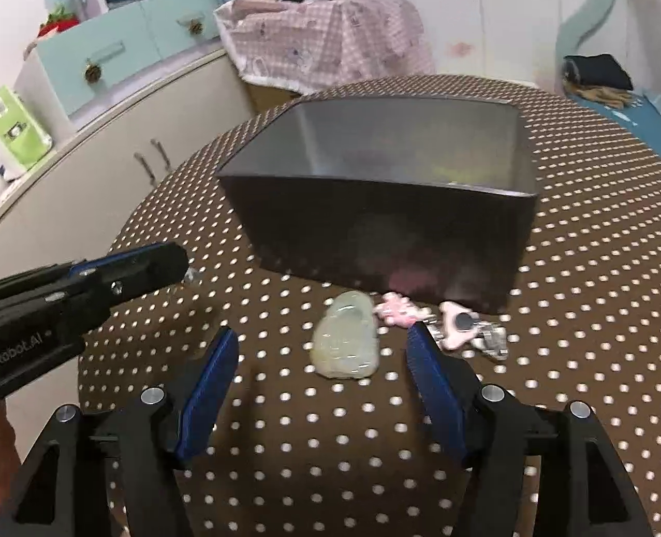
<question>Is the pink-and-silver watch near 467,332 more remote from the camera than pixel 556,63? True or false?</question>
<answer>False.</answer>
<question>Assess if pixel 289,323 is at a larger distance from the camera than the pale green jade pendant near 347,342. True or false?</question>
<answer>True.</answer>
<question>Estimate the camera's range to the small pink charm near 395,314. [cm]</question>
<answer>14.6 cm.</answer>
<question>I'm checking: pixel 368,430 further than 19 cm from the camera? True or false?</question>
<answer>False.</answer>
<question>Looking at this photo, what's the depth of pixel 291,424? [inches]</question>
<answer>4.9 in.</answer>
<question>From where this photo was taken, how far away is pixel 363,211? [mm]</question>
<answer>125 mm.</answer>
